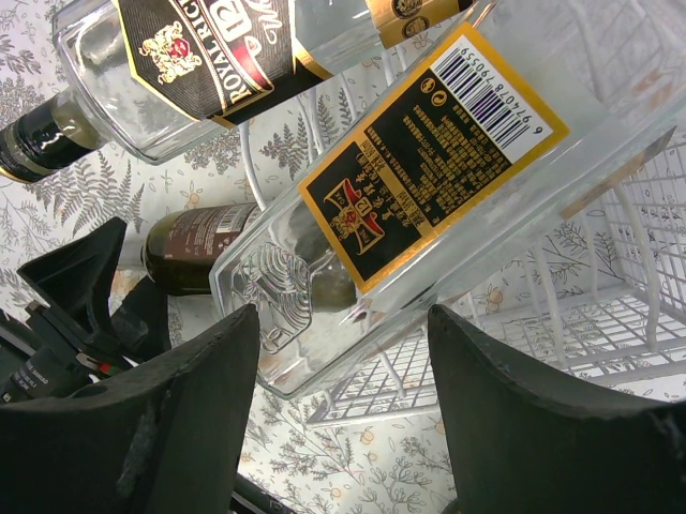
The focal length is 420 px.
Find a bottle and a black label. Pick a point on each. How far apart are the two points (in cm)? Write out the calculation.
Bottle: pixel (163, 72), depth ≈ 15.4 cm
Black label: pixel (212, 56), depth ≈ 14.8 cm
Offset in the image plane ≈ 2.0 cm
Depth offset = 15.4 - 14.8 = 0.6 cm
Distance = sqrt(offset in the image plane^2 + depth offset^2) = sqrt(2.0^2 + 0.6^2) = 2.1 cm
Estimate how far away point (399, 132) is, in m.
0.136
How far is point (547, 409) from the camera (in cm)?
6.1
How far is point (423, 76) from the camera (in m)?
0.133
